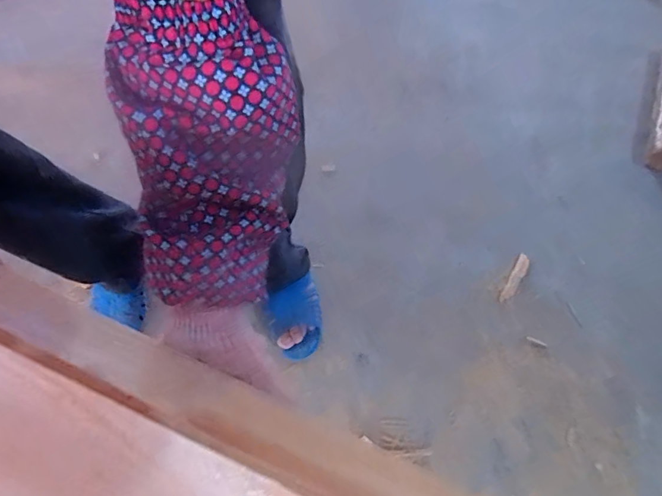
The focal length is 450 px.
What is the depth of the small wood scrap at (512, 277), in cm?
72.1
